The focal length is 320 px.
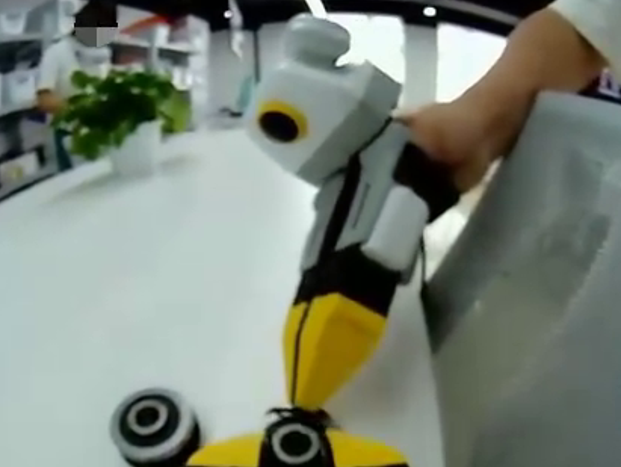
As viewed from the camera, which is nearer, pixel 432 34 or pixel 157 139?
pixel 157 139

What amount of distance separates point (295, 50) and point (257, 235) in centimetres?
22.7

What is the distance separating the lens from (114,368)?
162 mm

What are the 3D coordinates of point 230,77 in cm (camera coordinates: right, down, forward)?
(-116.8, -245.0, 446.8)

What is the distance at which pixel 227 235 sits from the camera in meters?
0.35

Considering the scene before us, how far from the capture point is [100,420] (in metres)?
0.12

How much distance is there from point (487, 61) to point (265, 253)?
5.41m

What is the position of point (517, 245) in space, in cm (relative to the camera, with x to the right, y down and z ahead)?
(14.0, 0.2, 18.6)

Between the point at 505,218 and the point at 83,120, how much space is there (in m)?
0.80

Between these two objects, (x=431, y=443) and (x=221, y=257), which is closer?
(x=431, y=443)

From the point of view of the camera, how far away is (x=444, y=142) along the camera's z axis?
0.18 metres

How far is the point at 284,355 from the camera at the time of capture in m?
0.14

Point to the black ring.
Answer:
[284, 414]

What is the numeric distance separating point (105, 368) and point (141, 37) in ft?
12.26

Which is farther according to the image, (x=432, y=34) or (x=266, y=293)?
(x=432, y=34)

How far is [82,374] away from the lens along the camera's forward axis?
15.4 centimetres

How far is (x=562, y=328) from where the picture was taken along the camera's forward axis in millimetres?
131

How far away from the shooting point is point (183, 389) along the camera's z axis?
153 millimetres
